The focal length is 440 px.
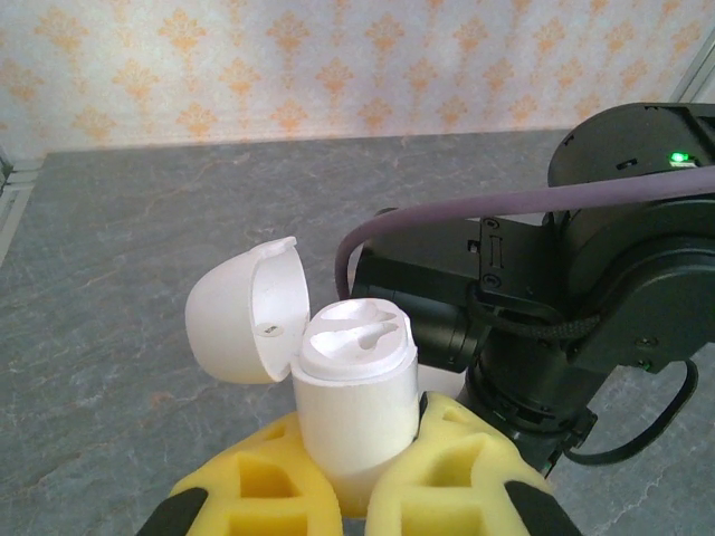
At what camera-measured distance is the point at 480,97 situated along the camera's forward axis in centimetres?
76.6

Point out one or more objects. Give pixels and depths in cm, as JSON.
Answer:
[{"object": "white charging case", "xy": [355, 391], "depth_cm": 6.4}]

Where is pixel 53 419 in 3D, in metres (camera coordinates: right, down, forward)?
(-0.253, 0.127, 0.369)

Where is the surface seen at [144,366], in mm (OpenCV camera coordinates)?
(-195, 92, 410)

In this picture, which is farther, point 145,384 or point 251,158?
point 251,158

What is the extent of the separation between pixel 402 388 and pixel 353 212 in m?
0.539

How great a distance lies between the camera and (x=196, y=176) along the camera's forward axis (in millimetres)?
625

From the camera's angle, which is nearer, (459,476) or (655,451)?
(459,476)

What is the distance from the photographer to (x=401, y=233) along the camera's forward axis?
0.621 ft

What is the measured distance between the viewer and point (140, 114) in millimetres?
641

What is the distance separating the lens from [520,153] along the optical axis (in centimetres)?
75.6

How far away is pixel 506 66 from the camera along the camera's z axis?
2.418 feet

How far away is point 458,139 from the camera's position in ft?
2.535

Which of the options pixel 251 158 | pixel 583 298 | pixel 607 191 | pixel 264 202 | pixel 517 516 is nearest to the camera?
pixel 517 516

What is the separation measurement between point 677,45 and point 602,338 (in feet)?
3.051

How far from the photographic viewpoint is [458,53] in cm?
70.0

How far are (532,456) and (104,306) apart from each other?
424mm

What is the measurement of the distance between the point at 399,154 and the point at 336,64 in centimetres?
16.9
